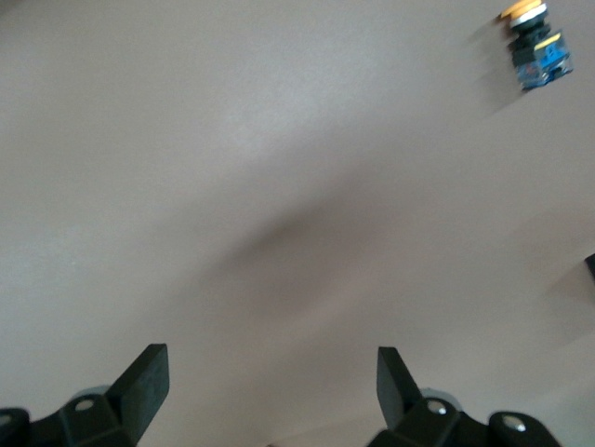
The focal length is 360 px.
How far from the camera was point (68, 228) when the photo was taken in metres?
0.399

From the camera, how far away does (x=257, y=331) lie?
1.421 ft

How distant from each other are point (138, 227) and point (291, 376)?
0.256m

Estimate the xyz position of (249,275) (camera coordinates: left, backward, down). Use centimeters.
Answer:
(5.8, -41.5, 5.8)

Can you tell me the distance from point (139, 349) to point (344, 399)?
263mm

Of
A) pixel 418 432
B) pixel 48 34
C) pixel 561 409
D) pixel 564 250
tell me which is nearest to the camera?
pixel 418 432

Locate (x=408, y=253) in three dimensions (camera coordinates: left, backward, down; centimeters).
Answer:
(-12.4, -41.2, 3.3)

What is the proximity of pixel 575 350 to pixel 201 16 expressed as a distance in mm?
579

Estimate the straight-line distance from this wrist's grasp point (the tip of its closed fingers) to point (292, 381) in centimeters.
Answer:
31.7

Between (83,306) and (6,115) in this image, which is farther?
(83,306)

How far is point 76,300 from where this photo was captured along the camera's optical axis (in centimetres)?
41.9

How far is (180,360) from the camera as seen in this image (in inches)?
17.35

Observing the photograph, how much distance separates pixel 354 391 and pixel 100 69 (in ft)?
1.531

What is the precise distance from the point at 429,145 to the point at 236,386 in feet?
1.203

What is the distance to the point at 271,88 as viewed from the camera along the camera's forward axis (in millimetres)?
367

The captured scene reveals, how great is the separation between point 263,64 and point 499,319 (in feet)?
1.312

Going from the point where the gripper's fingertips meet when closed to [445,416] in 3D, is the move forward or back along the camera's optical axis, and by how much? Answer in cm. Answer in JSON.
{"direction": "back", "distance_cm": 6.4}

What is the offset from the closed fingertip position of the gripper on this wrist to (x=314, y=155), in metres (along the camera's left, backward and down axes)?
(-0.027, -0.220, -0.133)

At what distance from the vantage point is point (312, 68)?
363mm

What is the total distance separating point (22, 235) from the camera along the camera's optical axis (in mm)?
399

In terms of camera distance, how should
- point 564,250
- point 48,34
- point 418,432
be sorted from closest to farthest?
point 418,432
point 48,34
point 564,250

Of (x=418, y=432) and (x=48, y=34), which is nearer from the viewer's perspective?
(x=418, y=432)

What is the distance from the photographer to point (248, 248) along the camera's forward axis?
40.7cm

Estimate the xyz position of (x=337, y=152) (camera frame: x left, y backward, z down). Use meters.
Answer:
(-0.040, -0.383, -0.077)

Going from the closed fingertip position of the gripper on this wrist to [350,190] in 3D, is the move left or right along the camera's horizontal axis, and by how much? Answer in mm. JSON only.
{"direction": "right", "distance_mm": 66}

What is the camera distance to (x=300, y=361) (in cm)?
44.3

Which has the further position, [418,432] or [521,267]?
[521,267]
